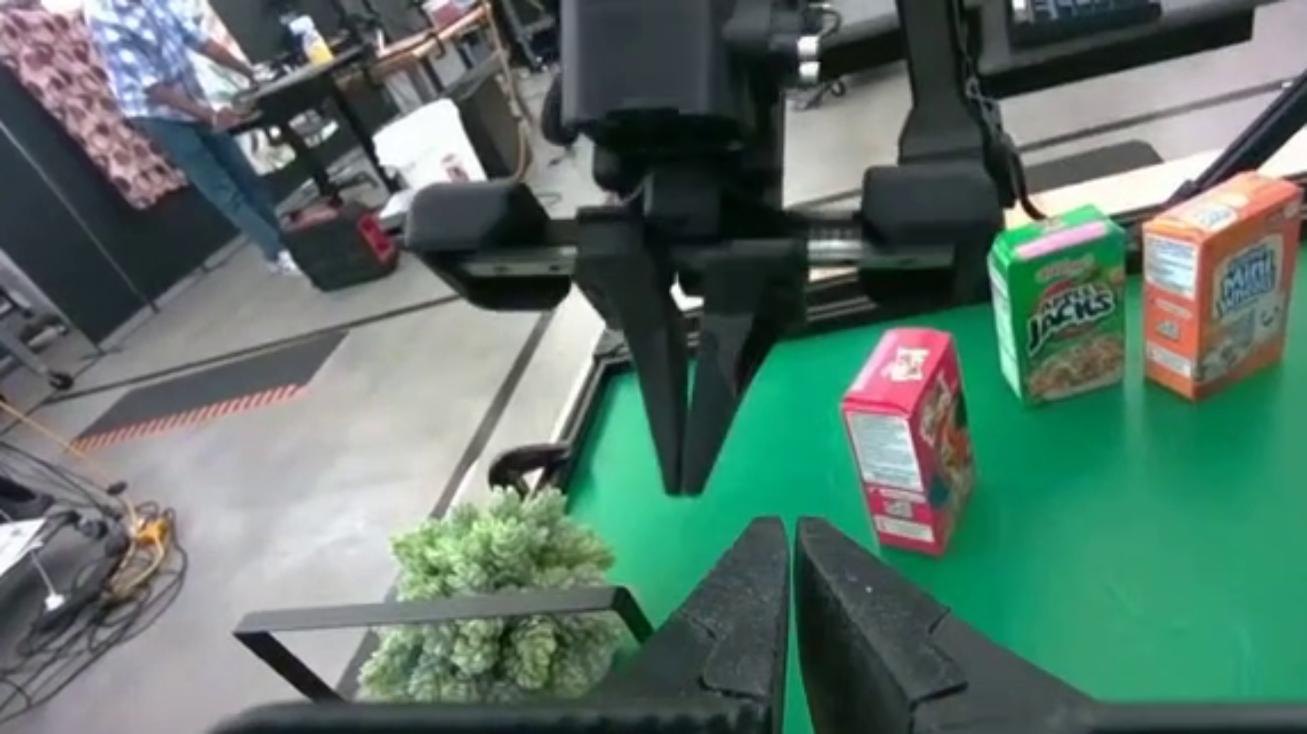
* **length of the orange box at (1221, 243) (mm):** 128
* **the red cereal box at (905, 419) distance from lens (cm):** 38.8
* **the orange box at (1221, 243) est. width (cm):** 8.6
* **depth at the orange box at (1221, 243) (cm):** 41.7
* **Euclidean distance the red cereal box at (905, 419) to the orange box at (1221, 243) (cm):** 21.4
